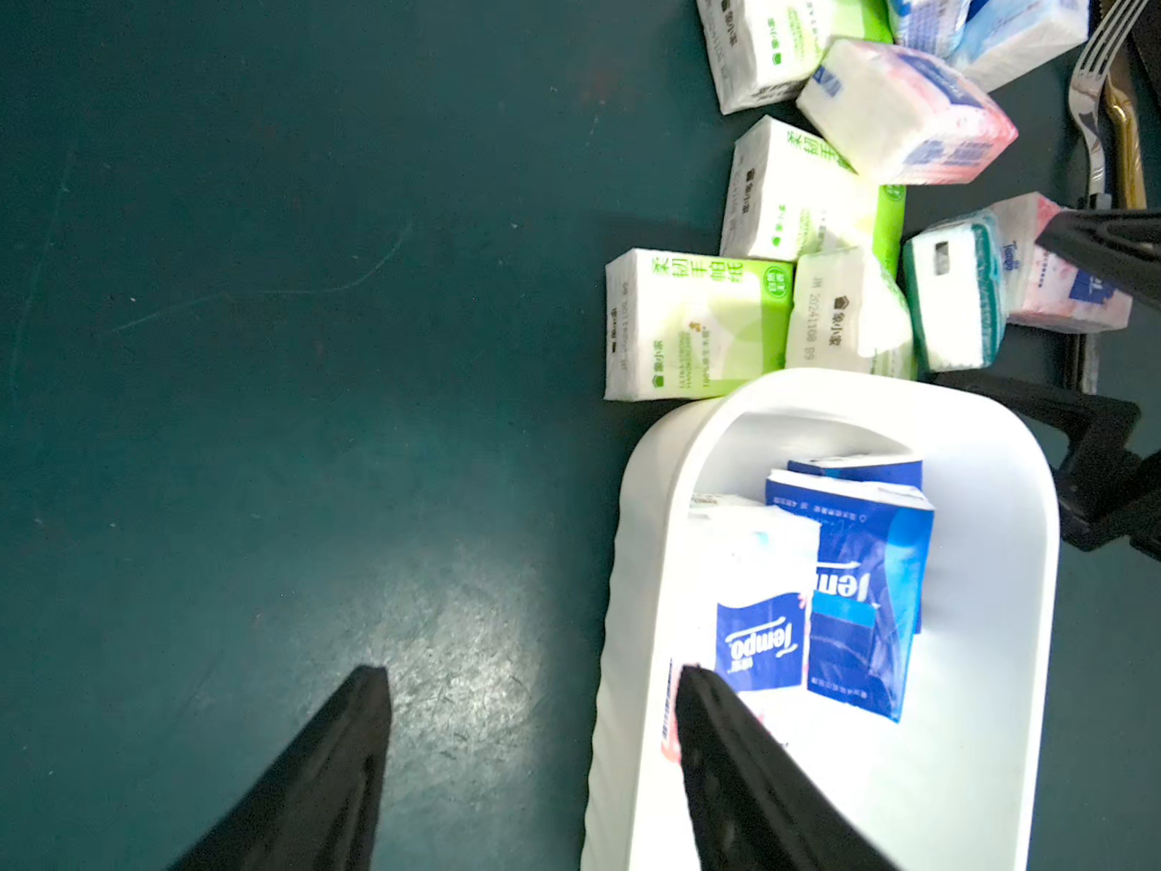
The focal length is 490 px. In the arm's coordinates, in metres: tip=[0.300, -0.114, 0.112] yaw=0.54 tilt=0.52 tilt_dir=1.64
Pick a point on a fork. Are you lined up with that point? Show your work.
Fork: pixel (1090, 97)
Going straight down, the gripper lands at: (474, 560)
Offset right in the image ≈ 0.338 m
Offset up in the image ≈ 0.215 m
Image right, in the arm's axes = (cos(yaw), sin(yaw)) = (cos(0.54), sin(0.54)) = (0.858, 0.514)
Image up, in the arm's axes = (-sin(yaw), cos(yaw)) = (-0.514, 0.858)
Move = offset right × image right + offset up × image up = 0.338 × (0.858, 0.514) + 0.215 × (-0.514, 0.858) = (0.179, 0.358) m
Goal = tip + move = (0.300, -0.114) + (0.179, 0.358) = (0.479, 0.244) m
Distance to move = √(0.179² + 0.358²) = 0.400 m
Lined up (within 0.02 m)? 0.400 ≥ 0.02, so no
